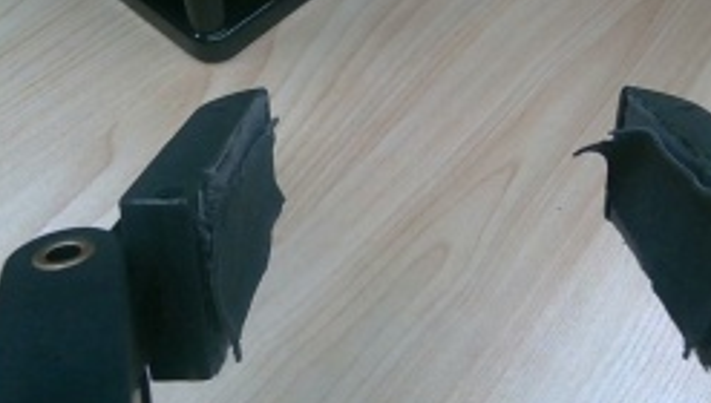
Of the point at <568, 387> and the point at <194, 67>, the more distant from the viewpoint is the point at <194, 67>.
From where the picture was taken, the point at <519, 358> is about 22.0 cm away.
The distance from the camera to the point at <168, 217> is 7.7 cm.
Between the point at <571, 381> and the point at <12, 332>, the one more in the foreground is the point at <12, 332>.
